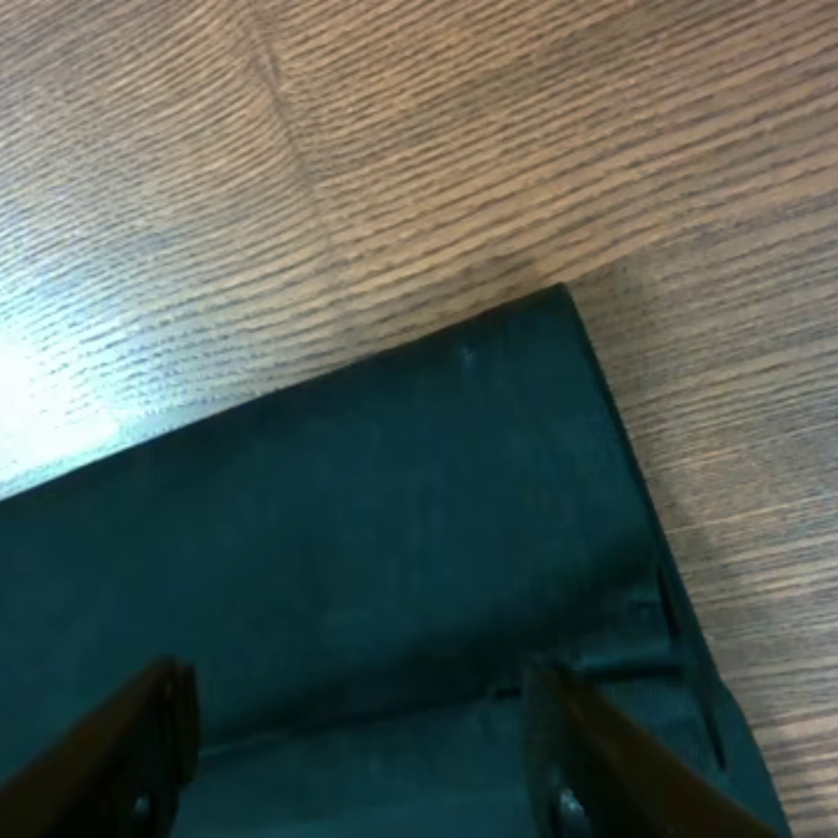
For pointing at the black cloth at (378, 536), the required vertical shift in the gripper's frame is down.
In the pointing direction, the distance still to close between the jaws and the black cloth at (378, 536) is 91 mm.
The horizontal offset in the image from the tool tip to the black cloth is 5 mm to the right.
